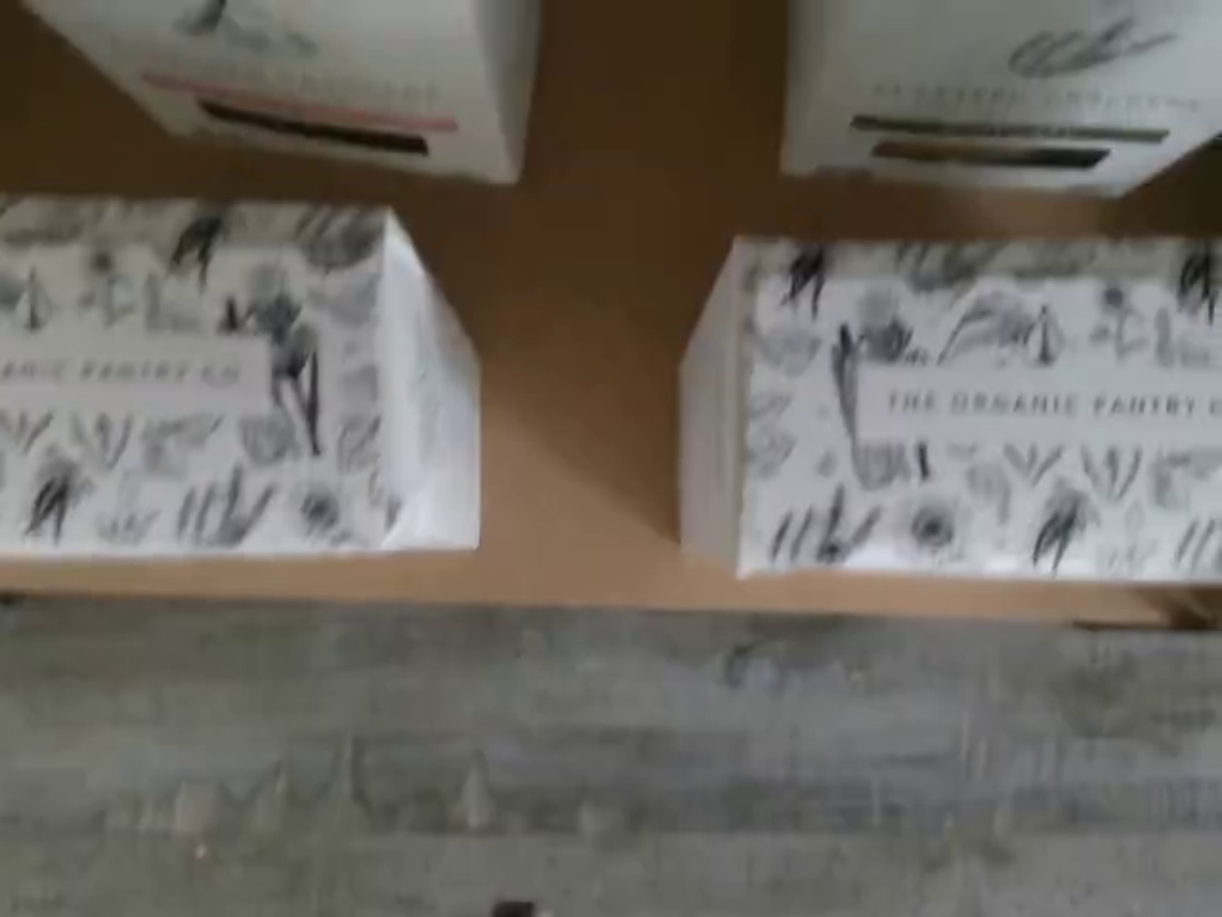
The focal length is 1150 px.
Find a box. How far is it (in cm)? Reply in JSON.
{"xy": [235, 377], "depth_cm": 21.0}
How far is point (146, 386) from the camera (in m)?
0.210
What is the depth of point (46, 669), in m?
0.457
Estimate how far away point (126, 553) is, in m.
0.213
